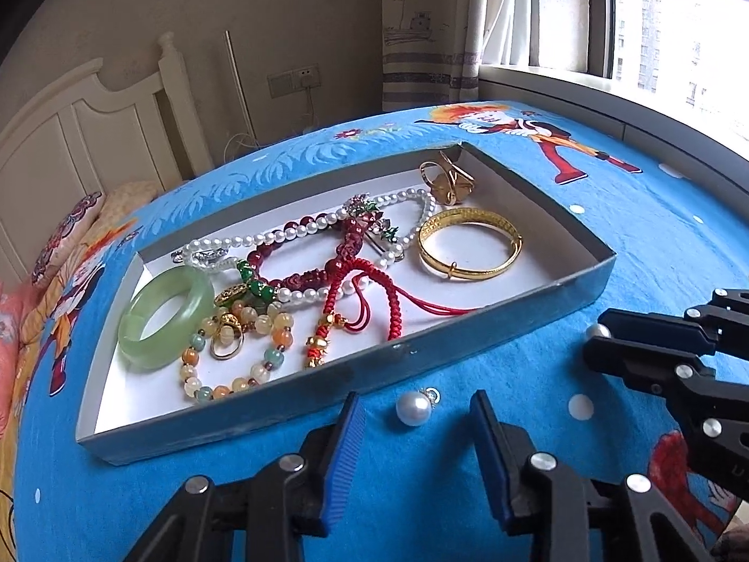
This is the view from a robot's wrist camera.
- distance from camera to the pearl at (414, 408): 12.2cm
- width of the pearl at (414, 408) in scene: 1.4cm
